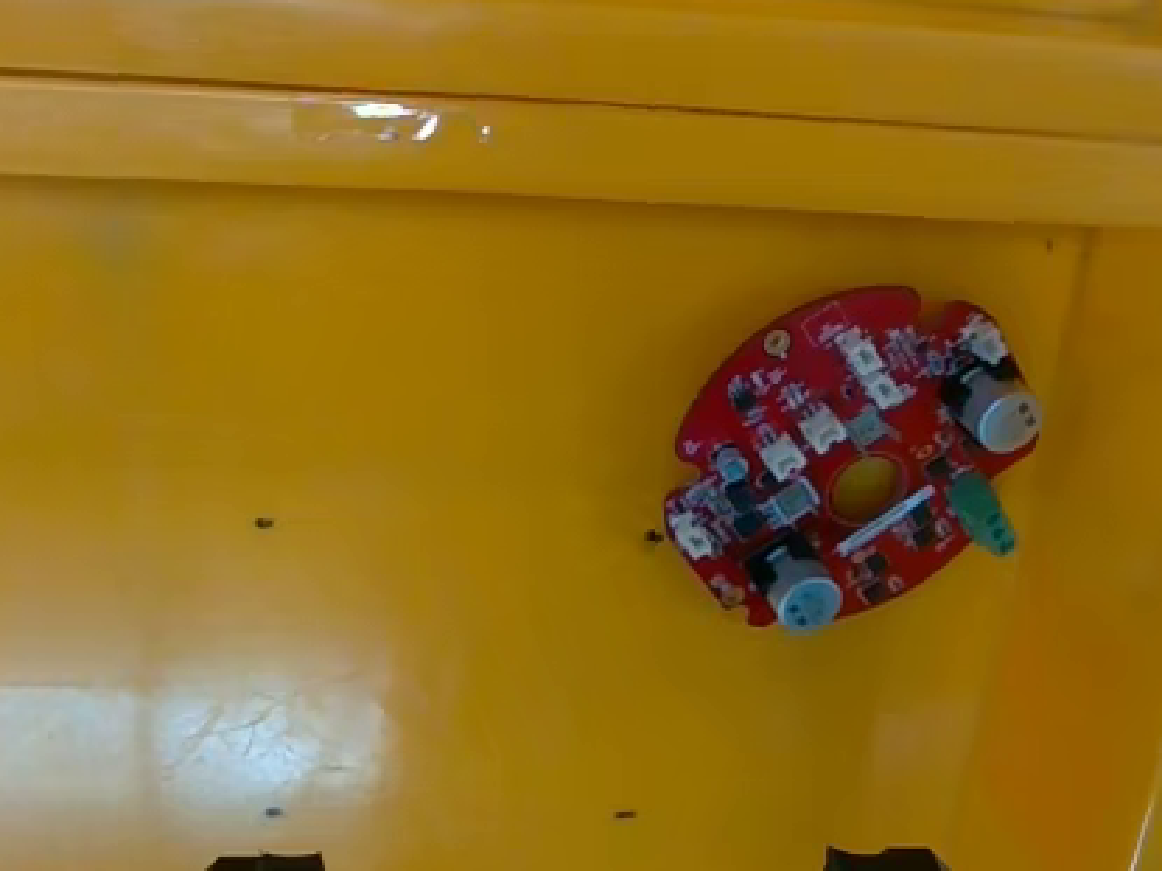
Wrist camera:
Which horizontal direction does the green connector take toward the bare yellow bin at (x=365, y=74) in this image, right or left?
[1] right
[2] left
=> 2
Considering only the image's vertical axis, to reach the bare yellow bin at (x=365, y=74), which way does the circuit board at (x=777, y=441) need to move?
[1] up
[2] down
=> 1
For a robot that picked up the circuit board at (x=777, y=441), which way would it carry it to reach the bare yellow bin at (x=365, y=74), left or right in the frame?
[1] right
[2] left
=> 2
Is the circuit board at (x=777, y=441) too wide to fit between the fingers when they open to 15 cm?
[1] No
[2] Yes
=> 1
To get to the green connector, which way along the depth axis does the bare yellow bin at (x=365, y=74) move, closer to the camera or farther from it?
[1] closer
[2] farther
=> 2
